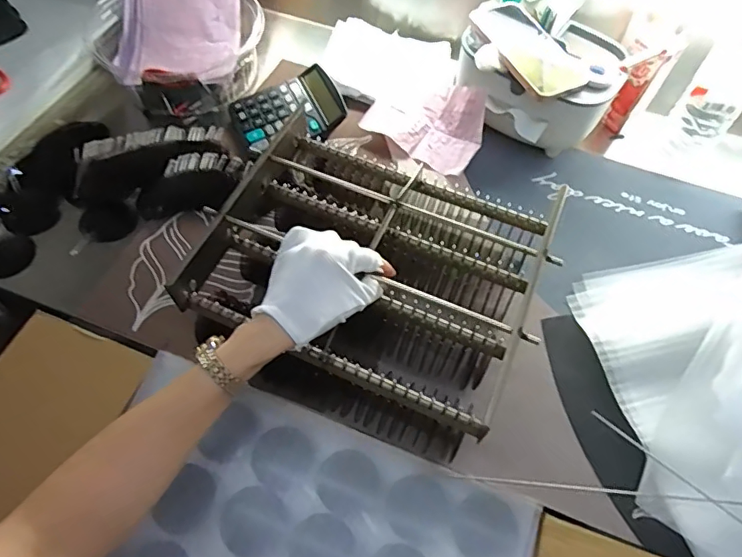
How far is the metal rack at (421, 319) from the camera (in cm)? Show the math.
Edge pixels: (217, 212), (539, 342)
Physical size ~ 35.5 cm
Apparent size = sqrt((539 - 217)**2 + (342 - 212)**2) = 347 px
Focal length ~ 520 px
Depth = focal length * physical size / apparent size = 520 * 35.5 / 347 = 53.2 cm
